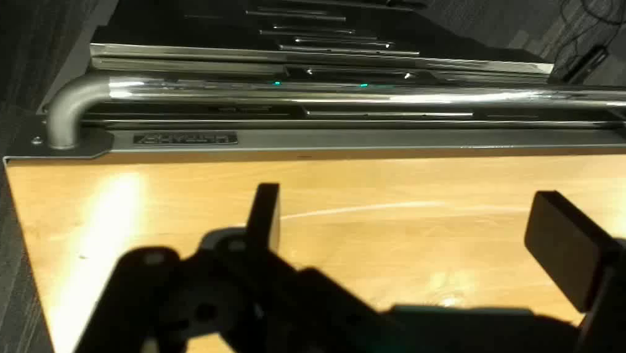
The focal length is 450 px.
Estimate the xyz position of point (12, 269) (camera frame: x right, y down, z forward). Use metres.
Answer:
(-0.866, 0.268, 1.299)

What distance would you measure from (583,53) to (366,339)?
1504 mm

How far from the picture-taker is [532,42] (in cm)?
125.1

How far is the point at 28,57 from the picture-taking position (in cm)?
99.9

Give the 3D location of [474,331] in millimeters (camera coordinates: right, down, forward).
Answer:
(31, 30, 87)

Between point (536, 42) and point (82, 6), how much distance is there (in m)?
1.152

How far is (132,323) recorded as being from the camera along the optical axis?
8.5cm

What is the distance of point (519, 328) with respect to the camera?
0.088 metres

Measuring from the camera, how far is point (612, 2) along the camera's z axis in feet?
4.090

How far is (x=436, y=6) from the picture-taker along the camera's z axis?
112.5 centimetres

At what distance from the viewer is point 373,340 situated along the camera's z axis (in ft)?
0.247

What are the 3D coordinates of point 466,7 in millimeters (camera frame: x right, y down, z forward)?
(390, -430, 1150)

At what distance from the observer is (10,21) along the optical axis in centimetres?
95.3

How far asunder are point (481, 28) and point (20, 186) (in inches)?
45.58

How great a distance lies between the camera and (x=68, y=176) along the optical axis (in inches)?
12.84
